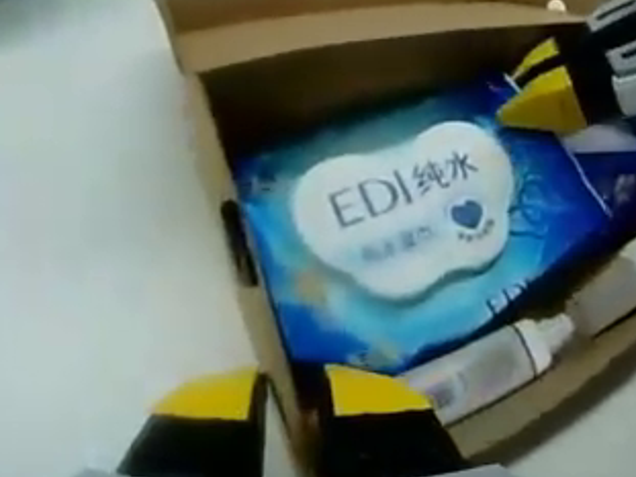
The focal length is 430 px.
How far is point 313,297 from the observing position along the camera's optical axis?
0.174 m

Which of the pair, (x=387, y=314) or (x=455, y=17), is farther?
(x=455, y=17)

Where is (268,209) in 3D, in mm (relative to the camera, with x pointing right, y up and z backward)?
(-21, 12, -189)

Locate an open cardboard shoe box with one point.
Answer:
(238, 172)

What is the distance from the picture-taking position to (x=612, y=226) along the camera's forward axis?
7.52 inches

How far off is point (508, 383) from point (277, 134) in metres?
0.153

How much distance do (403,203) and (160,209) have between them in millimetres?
127

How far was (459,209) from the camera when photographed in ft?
0.632

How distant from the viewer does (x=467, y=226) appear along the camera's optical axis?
190mm

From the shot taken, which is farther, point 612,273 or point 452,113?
point 452,113

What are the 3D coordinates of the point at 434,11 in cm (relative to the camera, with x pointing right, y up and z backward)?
(9.8, 18.1, -30.9)

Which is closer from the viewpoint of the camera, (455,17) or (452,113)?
(452,113)

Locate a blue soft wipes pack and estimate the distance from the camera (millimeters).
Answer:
(412, 213), 191 millimeters

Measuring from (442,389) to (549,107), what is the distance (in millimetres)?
138

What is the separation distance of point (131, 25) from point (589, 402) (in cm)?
41.6

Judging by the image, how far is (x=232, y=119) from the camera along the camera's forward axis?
179mm

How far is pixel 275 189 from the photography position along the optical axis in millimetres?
194

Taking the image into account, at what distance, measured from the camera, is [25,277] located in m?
0.195

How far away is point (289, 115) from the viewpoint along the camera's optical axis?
190mm
